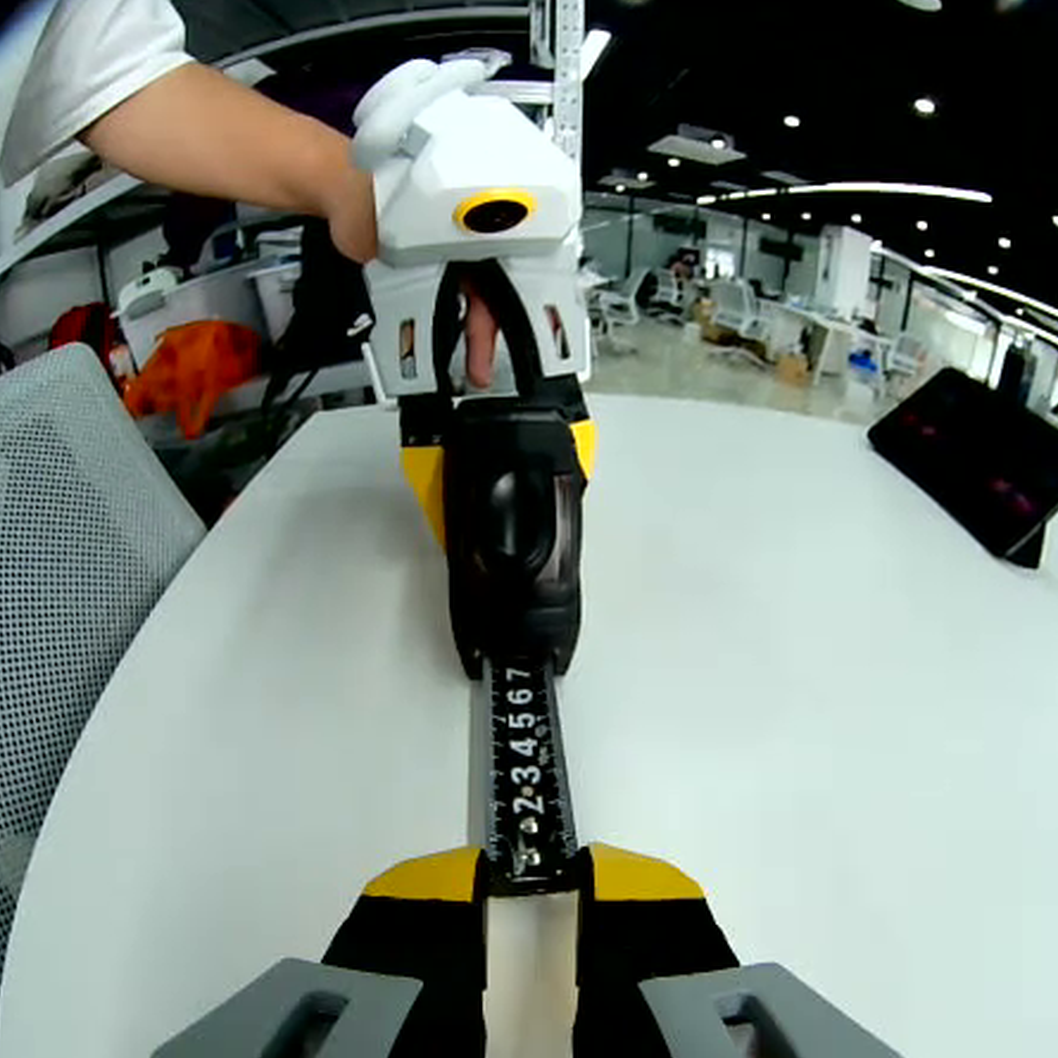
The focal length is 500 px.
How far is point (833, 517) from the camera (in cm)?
29.4
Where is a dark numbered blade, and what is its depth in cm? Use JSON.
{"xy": [531, 826], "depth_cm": 11.8}
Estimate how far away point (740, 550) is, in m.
0.256
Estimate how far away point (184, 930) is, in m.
0.096
